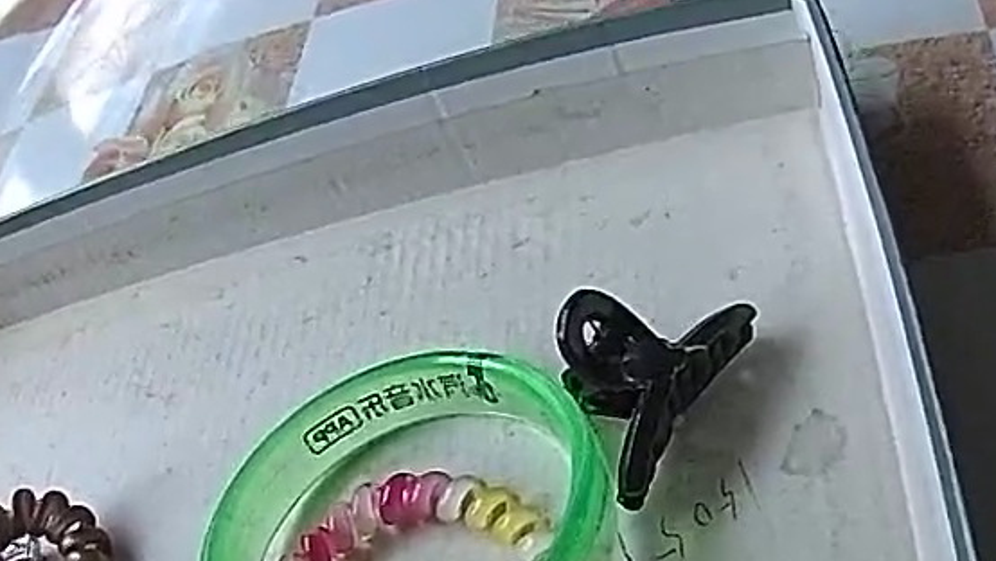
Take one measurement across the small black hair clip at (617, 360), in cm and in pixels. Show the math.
Real size: about 2.7 cm
Edges: (557, 321), (689, 408)
Size in pixels = sqrt((689 - 557)^2 + (408 - 321)^2) = 158 px
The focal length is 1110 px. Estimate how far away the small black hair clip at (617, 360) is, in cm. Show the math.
Depth = focal length * real size / size in pixels = 1110 * 2.7 / 158 = 19.0 cm
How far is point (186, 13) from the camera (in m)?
0.356
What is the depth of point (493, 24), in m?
0.290
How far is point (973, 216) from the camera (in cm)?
20.7
